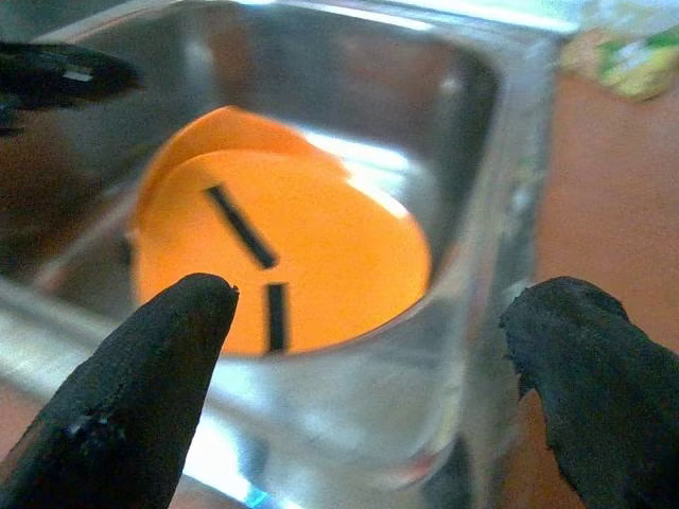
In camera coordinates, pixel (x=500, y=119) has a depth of 28.9 cm.
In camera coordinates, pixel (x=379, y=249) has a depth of 36.6 cm.
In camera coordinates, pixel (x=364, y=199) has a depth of 39.5 cm.
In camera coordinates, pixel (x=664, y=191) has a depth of 24.4 cm.
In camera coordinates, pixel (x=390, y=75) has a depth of 42.9 cm.
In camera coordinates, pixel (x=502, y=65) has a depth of 34.6 cm.
